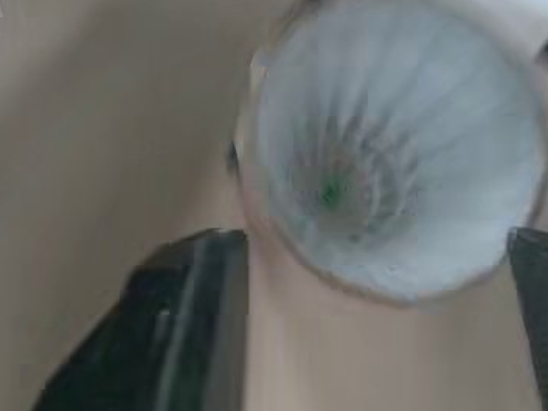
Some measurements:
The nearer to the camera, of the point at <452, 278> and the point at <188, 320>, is the point at <188, 320>.
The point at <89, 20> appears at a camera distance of 12.0in.
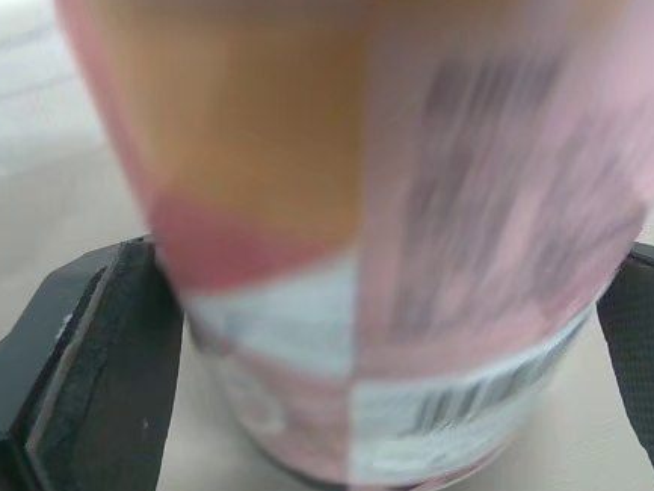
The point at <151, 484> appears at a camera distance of 2.9in.
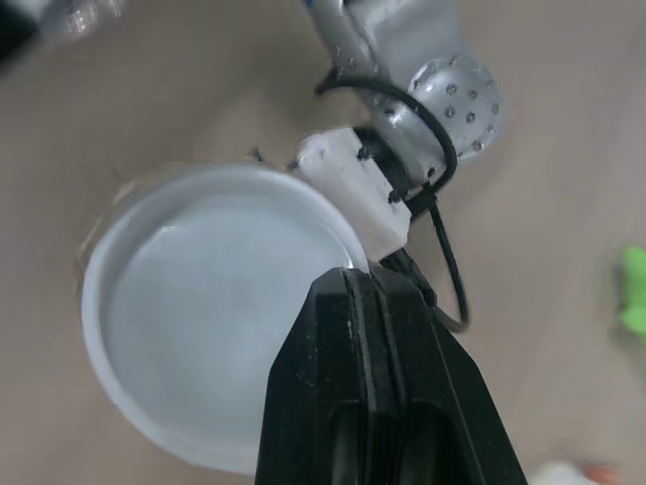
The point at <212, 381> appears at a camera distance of 3.9in.
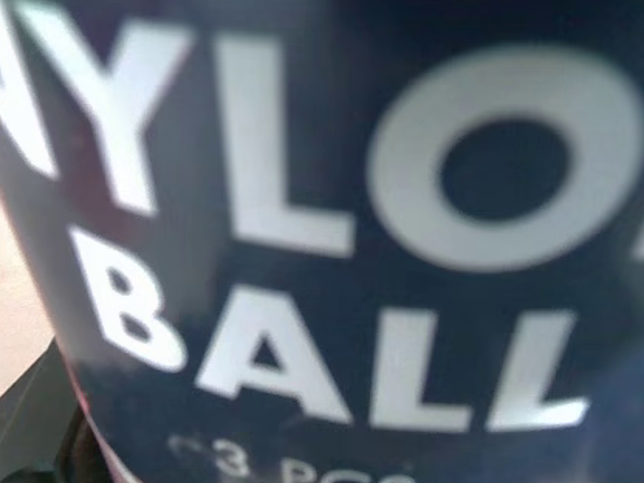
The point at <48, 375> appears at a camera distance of 2.5in.
